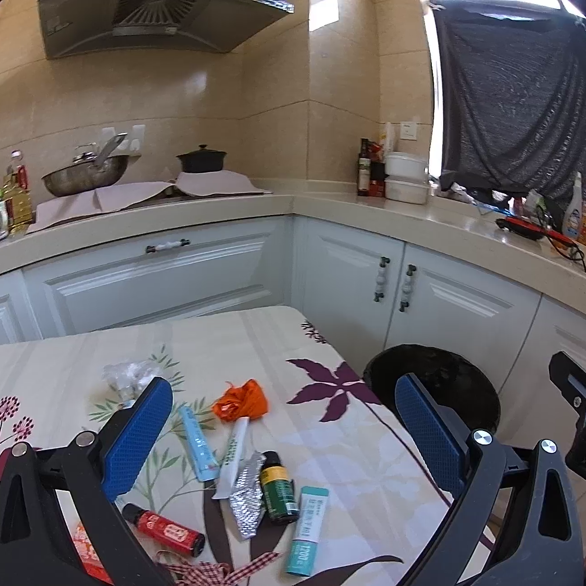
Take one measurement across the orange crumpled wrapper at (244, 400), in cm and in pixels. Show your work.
True size ≈ 5.9 cm
Edge pixels: (210, 406), (266, 397)
Size in pixels = √((266 - 210)² + (406 - 397)²) = 57 px
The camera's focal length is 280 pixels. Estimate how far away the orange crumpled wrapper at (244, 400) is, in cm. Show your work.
Distance from the camera = focal length × true size / size in pixels = 280 × 5.9 / 57 = 29.0 cm
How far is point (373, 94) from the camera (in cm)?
93.7
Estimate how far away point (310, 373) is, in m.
0.35
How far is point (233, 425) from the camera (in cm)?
27.4
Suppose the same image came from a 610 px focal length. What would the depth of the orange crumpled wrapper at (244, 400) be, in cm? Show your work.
Distance from the camera = focal length × true size / size in pixels = 610 × 5.9 / 57 = 63.1 cm
